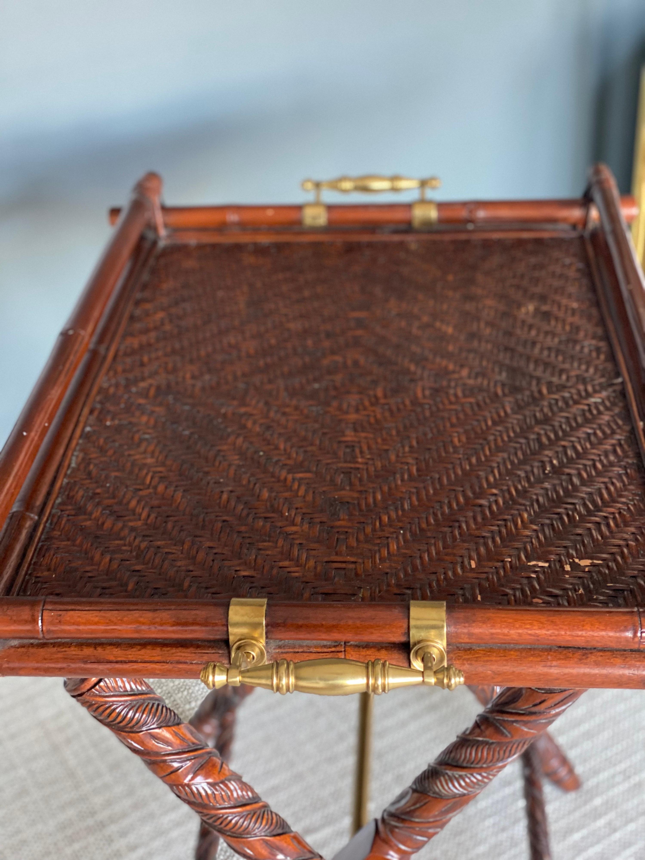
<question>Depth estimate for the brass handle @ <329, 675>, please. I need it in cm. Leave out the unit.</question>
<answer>73.2</answer>
